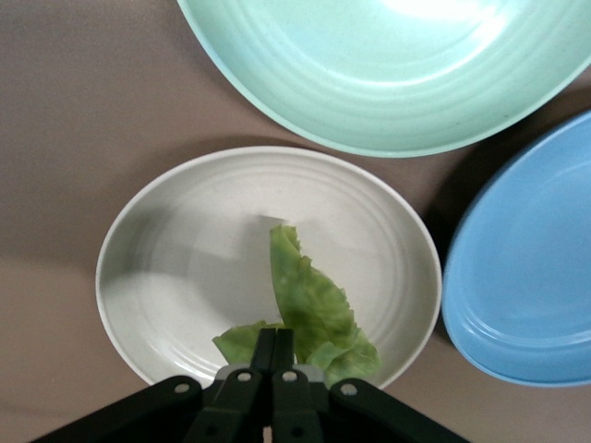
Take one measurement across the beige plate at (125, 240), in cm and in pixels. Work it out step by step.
Real span: about 18.3 cm
Edge pixels: (97, 263), (440, 270)
Span in the image = sqrt((440 - 97)^2 + (270 - 263)^2) = 343 px
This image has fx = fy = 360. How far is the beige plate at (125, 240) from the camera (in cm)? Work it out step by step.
Depth = focal length * real span / span in the image = 360 * 18.3 / 343 = 19.2 cm
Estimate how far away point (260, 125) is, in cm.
18.3
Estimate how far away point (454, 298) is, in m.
0.214
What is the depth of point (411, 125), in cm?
17.0
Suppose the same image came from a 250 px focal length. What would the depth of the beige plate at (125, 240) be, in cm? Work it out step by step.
Depth = focal length * real span / span in the image = 250 * 18.3 / 343 = 13.3 cm
